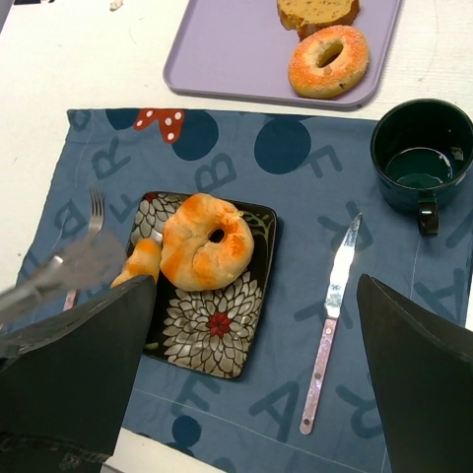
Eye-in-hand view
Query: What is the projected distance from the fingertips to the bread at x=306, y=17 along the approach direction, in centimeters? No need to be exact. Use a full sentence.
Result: The along-axis distance from the fingertips to the bread at x=306, y=17 works out to 44 centimeters.
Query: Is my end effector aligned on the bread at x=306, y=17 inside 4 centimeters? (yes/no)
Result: no
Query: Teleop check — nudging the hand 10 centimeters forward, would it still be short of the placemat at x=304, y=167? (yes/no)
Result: yes
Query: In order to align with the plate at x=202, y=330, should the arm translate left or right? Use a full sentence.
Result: To grasp the plate at x=202, y=330, the jaws have to slide left.
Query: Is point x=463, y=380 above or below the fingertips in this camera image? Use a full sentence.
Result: Point x=463, y=380 appears below the fingertips in the camera image.
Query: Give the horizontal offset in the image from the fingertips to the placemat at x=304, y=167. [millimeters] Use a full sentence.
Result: The arm's lateral step to align the jaws with the placemat at x=304, y=167 is 44 millimeters right.
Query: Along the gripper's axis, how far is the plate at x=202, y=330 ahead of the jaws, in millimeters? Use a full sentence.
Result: In the gripper's forward direction, the gap from the tips to the plate at x=202, y=330 measures 118 millimeters.
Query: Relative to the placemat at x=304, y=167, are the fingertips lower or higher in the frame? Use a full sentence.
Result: In the frame, the fingertips appear lower than the placemat at x=304, y=167.
